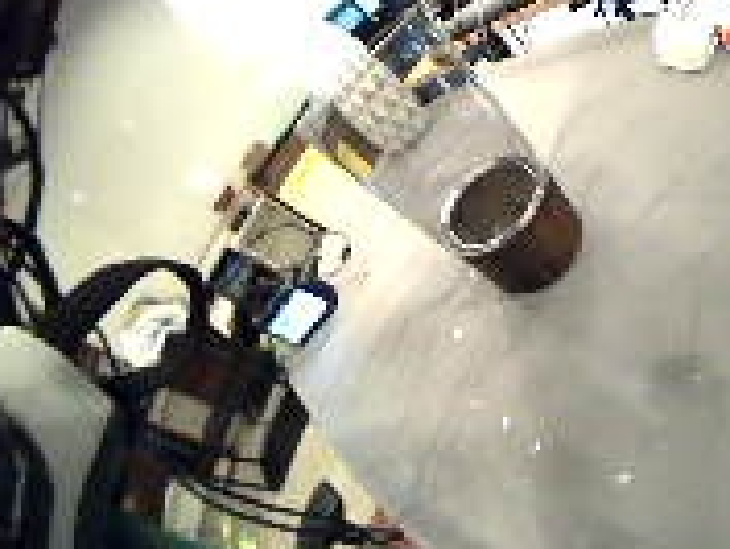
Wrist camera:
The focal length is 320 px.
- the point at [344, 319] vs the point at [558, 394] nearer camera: the point at [558, 394]
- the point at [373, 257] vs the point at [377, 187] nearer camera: the point at [377, 187]
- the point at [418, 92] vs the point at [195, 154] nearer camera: the point at [418, 92]
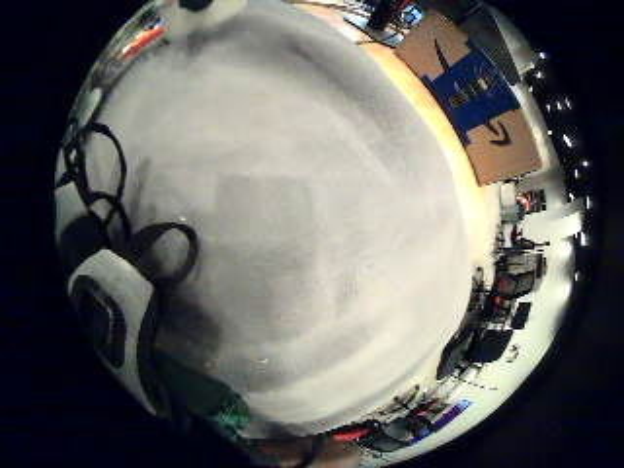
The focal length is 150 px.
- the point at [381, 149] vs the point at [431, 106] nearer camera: the point at [381, 149]
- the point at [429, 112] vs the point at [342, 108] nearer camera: the point at [342, 108]
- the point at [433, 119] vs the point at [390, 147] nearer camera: the point at [390, 147]
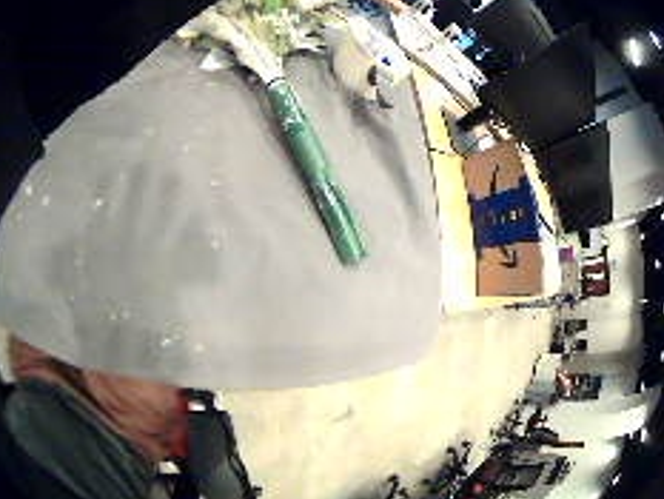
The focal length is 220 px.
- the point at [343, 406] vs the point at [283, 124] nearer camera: the point at [283, 124]
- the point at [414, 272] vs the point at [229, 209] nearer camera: the point at [229, 209]
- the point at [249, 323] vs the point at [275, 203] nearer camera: the point at [249, 323]
